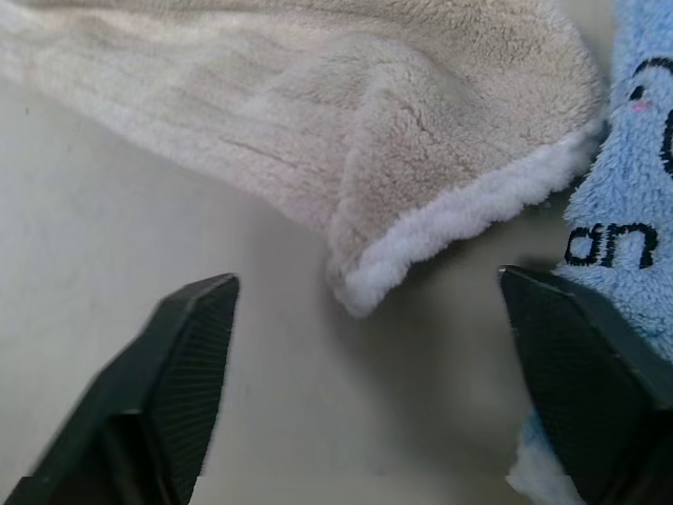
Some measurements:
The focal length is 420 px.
[request] Which is nearest the camera out of pixel <175, 47> and pixel <459, 216>?
[reply] Pixel <459, 216>
[request] Which is nearest the camera out of pixel <347, 247> and pixel <100, 32>?
[reply] Pixel <347, 247>
[request] Which is nearest the camera out of pixel <172, 166> and pixel <451, 218>?
[reply] Pixel <451, 218>
